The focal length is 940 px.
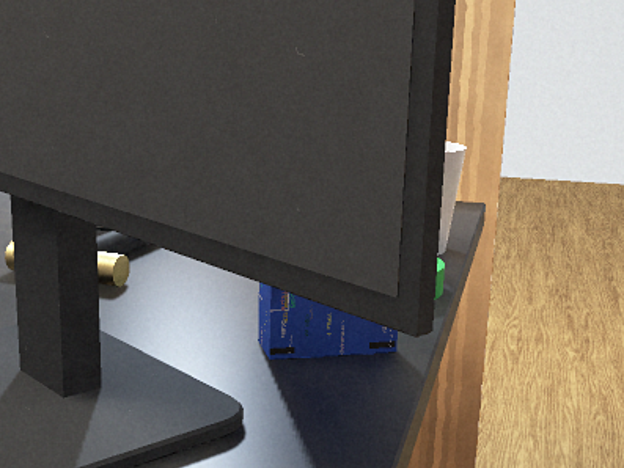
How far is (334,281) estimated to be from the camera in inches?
13.25

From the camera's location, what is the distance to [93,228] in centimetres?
52.5

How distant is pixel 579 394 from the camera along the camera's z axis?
2246 mm

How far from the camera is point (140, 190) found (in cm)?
42.2

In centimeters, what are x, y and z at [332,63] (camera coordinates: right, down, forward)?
(0.7, -5.7, 32.2)

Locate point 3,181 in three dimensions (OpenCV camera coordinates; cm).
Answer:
(-17.4, -3.0, 52.7)

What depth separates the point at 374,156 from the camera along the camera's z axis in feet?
1.027

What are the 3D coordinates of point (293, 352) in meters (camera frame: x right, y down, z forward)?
(-0.013, 0.080, 0.632)

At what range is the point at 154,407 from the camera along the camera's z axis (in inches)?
20.60

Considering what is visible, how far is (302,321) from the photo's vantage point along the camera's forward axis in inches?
24.74

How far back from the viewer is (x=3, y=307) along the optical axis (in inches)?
28.41

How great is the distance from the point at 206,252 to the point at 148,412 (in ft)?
0.532

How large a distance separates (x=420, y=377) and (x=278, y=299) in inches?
4.13

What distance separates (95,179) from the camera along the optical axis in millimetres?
450
